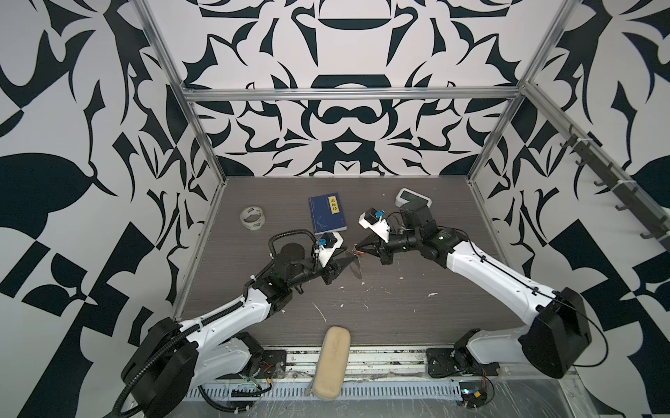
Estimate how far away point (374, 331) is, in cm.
82.2
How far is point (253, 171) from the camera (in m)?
1.249
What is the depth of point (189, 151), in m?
1.034
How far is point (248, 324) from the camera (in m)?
0.552
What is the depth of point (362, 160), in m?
1.214
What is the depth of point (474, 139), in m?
1.125
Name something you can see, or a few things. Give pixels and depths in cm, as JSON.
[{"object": "white digital clock", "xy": [406, 195], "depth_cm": 112.1}, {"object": "blue book", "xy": [326, 209], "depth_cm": 110.7}, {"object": "beige wrist rest pad", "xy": [333, 363], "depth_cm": 72.4}, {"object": "clear tape roll", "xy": [252, 218], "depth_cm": 108.2}, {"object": "black corrugated cable", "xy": [268, 248], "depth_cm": 57.6}]
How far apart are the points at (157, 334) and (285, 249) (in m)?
0.277
